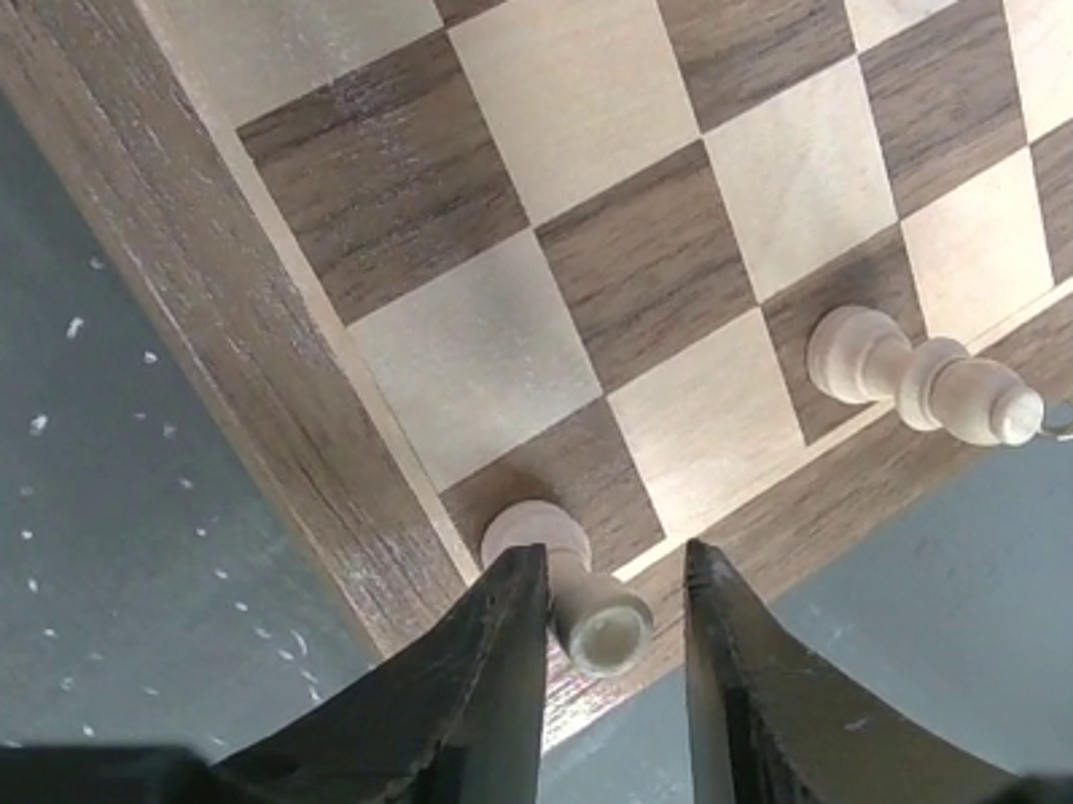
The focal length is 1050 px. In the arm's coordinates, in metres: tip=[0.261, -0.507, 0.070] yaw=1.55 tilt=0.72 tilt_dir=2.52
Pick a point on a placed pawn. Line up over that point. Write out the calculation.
Placed pawn: at (601, 617)
Going straight down, the gripper lands at: (612, 572)
Offset right in the picture: about -0.003 m
Offset up in the picture: about -0.006 m
Picture right, in the arm's axes = (cos(yaw), sin(yaw)) = (cos(1.55), sin(1.55)) = (0.021, 1.000)
Picture up, in the arm's axes = (-sin(yaw), cos(yaw)) = (-1.000, 0.021)
Move = offset right * picture right + offset up * picture up = -0.003 * (0.021, 1.000) + (-0.006) * (-1.000, 0.021) = (0.006, -0.003) m
New position = tip + move = (0.261, -0.507) + (0.006, -0.003) = (0.267, -0.510) m
Length of the move = sqrt(0.006^2 + (-0.003)^2) = 0.007 m
Already lined up (within 0.02 m)? 0.007 < 0.02, so yes
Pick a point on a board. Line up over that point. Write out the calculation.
Board: at (488, 119)
Going straight down, the gripper lands at: (612, 572)
Offset right in the picture: about -0.008 m
Offset up in the picture: about 0.062 m
Picture right, in the arm's axes = (cos(yaw), sin(yaw)) = (cos(1.55), sin(1.55)) = (0.021, 1.000)
Picture up, in the arm's axes = (-sin(yaw), cos(yaw)) = (-1.000, 0.021)
Move = offset right * picture right + offset up * picture up = -0.008 * (0.021, 1.000) + 0.062 * (-1.000, 0.021) = (-0.062, -0.007) m
New position = tip + move = (0.261, -0.507) + (-0.062, -0.007) = (0.199, -0.514) m
Length of the move = sqrt((-0.062)^2 + (-0.007)^2) = 0.062 m
Already lined up (within 0.02 m)? 0.062 >= 0.02, so no
